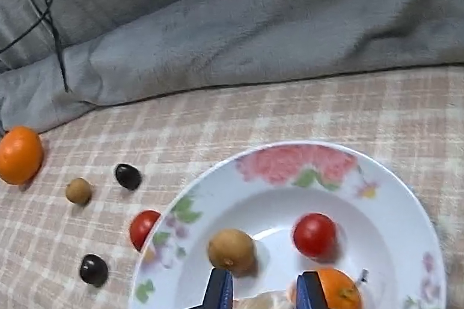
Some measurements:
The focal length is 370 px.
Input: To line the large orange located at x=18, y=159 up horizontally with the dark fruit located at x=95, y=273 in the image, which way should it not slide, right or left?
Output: Left
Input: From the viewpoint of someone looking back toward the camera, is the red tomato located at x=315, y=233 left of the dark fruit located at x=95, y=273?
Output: Yes
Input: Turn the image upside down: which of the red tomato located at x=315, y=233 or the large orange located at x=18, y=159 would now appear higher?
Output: The red tomato
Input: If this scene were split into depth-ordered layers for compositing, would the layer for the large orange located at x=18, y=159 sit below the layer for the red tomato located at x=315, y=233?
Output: Yes
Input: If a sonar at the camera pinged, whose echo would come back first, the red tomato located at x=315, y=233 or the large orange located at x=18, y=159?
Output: The red tomato
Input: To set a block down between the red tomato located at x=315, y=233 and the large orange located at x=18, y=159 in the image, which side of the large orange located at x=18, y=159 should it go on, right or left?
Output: Right
